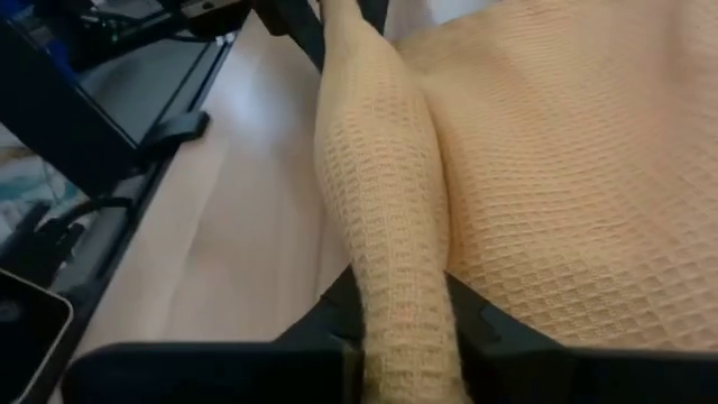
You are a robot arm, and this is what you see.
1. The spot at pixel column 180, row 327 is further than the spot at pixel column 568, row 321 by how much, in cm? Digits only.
3.4
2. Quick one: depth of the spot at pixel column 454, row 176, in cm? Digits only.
12.7
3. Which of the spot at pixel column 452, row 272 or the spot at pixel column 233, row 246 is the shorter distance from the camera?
spot at pixel column 452, row 272
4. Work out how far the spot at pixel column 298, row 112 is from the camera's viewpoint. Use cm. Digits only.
19.0
